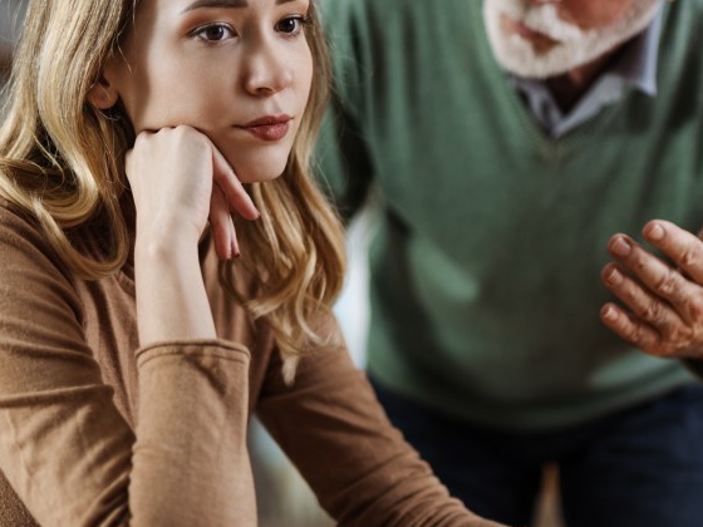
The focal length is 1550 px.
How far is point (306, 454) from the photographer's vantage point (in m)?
1.32

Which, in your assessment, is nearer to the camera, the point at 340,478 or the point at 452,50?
the point at 340,478

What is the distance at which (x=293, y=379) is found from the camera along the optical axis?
1.31 meters

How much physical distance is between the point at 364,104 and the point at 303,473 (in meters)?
0.61

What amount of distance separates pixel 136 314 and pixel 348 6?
2.33ft

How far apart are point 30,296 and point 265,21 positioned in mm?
289

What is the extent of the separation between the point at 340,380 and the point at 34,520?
0.30m

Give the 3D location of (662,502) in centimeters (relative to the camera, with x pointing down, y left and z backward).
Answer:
(27, -35, -175)

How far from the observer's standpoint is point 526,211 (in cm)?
176

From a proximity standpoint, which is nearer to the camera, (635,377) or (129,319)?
(129,319)

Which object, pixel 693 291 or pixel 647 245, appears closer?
pixel 693 291

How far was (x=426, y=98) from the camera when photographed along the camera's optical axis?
180 centimetres

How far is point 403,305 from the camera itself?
6.12 feet

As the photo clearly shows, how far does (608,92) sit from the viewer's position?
1.72 m

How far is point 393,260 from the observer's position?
6.18 ft

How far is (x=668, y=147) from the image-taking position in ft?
5.67

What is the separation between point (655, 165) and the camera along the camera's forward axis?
1.74 metres

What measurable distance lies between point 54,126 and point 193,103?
116 millimetres

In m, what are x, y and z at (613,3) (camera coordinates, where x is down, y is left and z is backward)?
(-0.28, -0.28, -1.63)

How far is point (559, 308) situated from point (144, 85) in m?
0.70

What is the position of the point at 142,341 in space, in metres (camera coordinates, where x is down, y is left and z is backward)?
(0.05, 0.14, -1.07)
